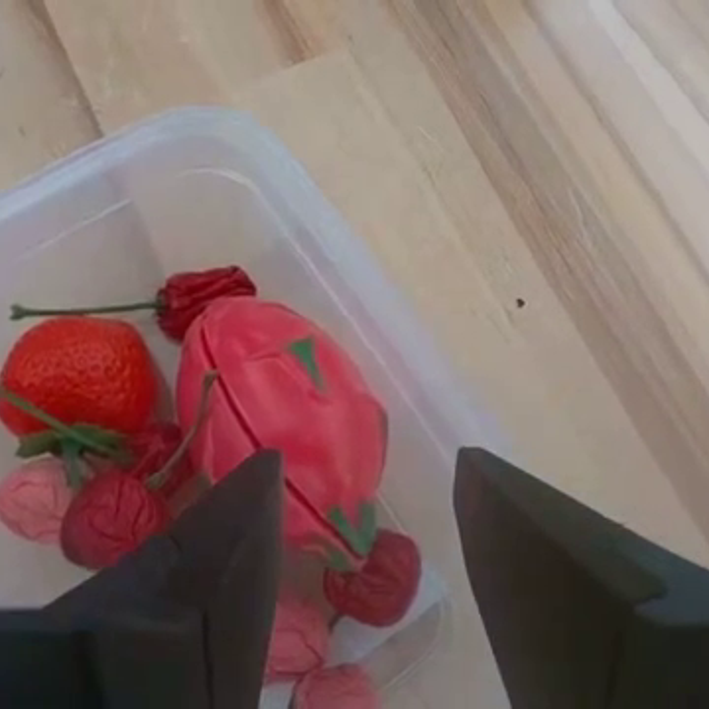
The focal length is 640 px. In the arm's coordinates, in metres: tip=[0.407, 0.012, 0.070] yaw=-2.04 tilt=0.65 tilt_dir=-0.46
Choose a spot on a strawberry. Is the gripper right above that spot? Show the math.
Strawberry: at (369, 593)
Where the gripper would land: (366, 489)
Gap right in the picture ≈ 0.001 m
Gap up in the picture ≈ -0.023 m
Picture right, in the arm's axes = (cos(yaw), sin(yaw)) = (cos(-2.04), sin(-2.04)) = (-0.452, -0.892)
Picture up, in the arm's axes = (-sin(yaw), cos(yaw)) = (0.892, -0.452)
Move = gap right × picture right + gap up × picture up = 0.001 × (-0.452, -0.892) + (-0.023) × (0.892, -0.452) = (-0.021, 0.010) m
Goal = tip + move = (0.407, 0.012) + (-0.021, 0.010) = (0.386, 0.022) m
Length of the move = √((-0.021)² + 0.010²) = 0.023 m
Lined up (within 0.02 m)? 0.023 ≥ 0.02, so no
